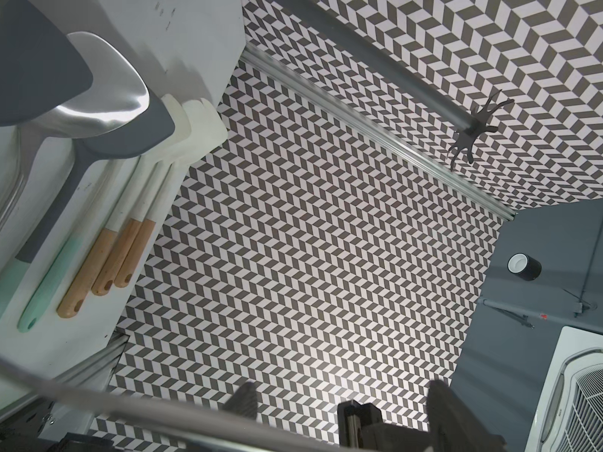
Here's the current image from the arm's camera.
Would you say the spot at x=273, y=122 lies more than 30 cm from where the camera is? yes
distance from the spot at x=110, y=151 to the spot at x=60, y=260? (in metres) 0.147 m
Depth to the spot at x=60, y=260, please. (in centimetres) 35.0 cm
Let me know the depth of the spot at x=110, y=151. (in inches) 13.0 in
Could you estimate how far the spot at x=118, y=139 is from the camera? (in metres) 0.329 m
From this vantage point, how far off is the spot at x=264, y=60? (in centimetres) 69.7 cm
